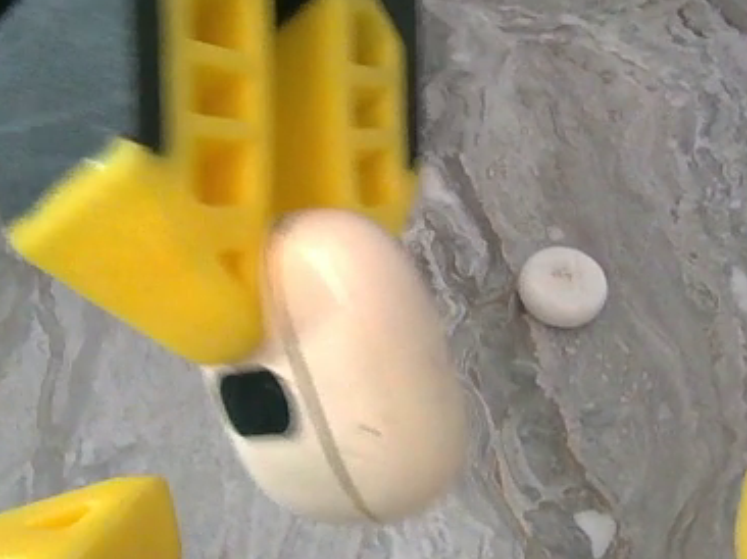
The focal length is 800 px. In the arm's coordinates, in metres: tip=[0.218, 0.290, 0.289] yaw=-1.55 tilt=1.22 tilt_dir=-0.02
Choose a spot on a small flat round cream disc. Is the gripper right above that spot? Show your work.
Small flat round cream disc: pixel (566, 284)
Where the gripper would land: below the image
Error right in the image: about 0.091 m
Error up in the image: about 0.237 m
Image right, in the arm's axes = (cos(yaw), sin(yaw)) = (cos(-1.55), sin(-1.55)) = (0.021, -1.000)
Image up, in the arm's axes = (-sin(yaw), cos(yaw)) = (1.000, 0.021)
Move = error right * image right + error up * image up = 0.091 * (0.021, -1.000) + 0.237 * (1.000, 0.021) = (0.239, -0.086) m
Target = tip + move = (0.218, 0.290) + (0.239, -0.086) = (0.457, 0.204) m
Length of the move = sqrt(0.239^2 + (-0.086)^2) = 0.254 m
Lined up (within 0.02 m)? 0.254 >= 0.02, so no
